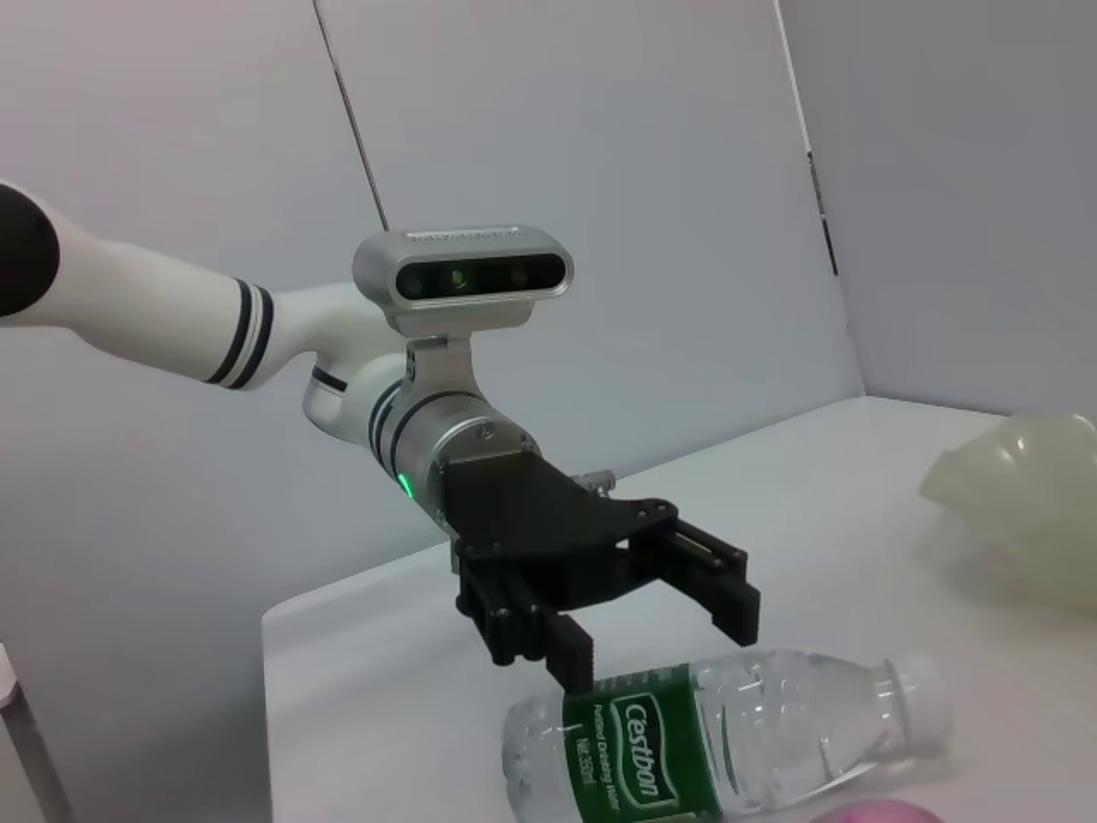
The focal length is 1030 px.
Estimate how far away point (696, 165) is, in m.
0.96
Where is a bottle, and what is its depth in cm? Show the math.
Pixel: (744, 732)
Edges: (508, 781), (945, 692)
Size in the image = sqrt((945 - 508)^2 + (781 - 692)^2) = 446 px
Actual size: about 18.8 cm
Distance from the camera = focal length * actual size / size in the image = 1030 * 18.8 / 446 = 43.4 cm
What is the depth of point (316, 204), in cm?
88.3
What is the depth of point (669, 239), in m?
0.97
